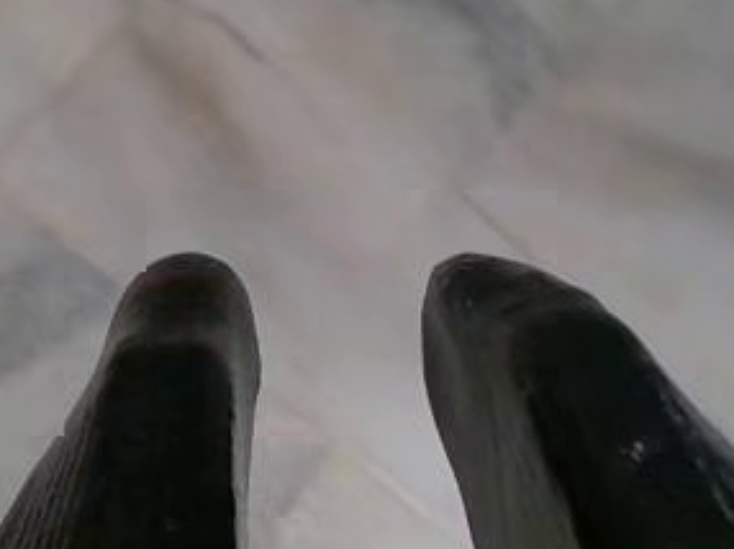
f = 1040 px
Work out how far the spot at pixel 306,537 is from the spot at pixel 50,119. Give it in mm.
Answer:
338mm
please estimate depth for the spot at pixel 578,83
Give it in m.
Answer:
0.770m
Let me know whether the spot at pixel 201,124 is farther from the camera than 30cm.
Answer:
yes
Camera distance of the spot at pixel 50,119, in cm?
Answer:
71.3cm
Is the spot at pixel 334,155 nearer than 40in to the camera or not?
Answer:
yes
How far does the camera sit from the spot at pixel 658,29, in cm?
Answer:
80.2cm
